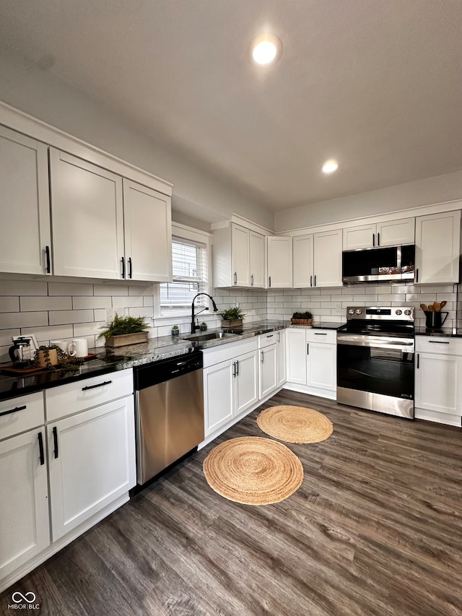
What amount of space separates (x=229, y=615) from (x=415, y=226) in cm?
377

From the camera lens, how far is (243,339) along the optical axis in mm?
2768

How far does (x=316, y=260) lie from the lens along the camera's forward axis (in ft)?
12.2

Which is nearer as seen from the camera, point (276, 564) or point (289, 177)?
point (276, 564)

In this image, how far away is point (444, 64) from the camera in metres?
1.55

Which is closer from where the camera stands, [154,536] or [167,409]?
[154,536]

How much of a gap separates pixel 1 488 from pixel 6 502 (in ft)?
0.27

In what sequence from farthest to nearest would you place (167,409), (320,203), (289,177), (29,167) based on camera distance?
1. (320,203)
2. (289,177)
3. (167,409)
4. (29,167)

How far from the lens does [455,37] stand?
1391mm

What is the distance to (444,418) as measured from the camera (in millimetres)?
2773

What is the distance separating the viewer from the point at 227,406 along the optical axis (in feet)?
8.41

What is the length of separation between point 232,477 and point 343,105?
2.92m

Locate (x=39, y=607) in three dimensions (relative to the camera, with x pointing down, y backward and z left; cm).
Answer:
(133, -113, 85)

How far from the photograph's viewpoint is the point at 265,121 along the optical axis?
80.5 inches

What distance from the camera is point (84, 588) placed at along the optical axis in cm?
121

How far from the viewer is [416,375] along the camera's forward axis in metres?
2.85

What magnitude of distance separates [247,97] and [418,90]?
1.17 m

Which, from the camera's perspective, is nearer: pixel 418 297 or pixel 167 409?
pixel 167 409

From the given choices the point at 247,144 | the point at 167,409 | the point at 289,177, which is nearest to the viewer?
the point at 167,409

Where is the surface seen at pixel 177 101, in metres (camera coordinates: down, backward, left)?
(-1.49, -1.83, 0.38)

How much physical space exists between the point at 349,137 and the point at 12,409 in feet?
10.1

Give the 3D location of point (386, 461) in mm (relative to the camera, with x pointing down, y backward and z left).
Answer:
(1296, -2152, -1317)

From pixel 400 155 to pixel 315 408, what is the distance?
293 cm
